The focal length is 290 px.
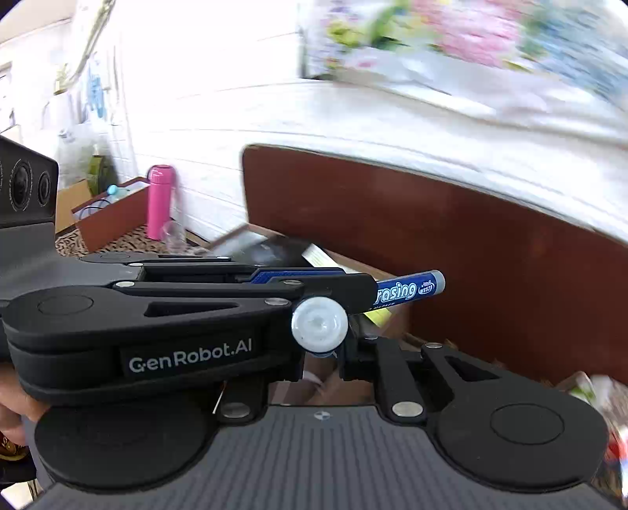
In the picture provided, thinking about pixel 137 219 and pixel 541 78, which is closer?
pixel 541 78

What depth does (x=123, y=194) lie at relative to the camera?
72.5 cm

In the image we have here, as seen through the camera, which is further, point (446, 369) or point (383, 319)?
point (383, 319)

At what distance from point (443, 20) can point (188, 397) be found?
1.029ft

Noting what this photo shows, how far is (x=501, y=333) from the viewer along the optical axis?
306mm

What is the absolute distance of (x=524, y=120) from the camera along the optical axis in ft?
0.673

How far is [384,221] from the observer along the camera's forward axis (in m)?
0.357

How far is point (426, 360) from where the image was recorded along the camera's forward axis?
8.3 cm

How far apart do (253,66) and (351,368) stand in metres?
0.462

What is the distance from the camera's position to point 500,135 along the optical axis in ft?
0.793

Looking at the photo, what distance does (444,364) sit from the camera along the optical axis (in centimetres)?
7.6

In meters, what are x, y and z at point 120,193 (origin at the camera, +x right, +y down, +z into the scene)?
(-0.594, -0.199, 0.722)

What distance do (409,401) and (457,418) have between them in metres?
0.013

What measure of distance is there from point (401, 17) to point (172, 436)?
33.0 cm

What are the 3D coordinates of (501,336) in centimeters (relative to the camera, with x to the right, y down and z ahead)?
(22.3, 9.4, 30.6)

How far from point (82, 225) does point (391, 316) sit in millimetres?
801

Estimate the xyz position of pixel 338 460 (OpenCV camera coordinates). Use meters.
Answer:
(0.003, 0.036, 0.044)

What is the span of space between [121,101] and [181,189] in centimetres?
46.7

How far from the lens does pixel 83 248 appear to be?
27.56 inches

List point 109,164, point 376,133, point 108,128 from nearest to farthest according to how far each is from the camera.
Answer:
point 376,133 → point 108,128 → point 109,164

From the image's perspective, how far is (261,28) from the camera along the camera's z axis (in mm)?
338

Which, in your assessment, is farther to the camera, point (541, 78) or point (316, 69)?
point (316, 69)

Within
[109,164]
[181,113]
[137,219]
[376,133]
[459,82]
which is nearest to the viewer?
[459,82]
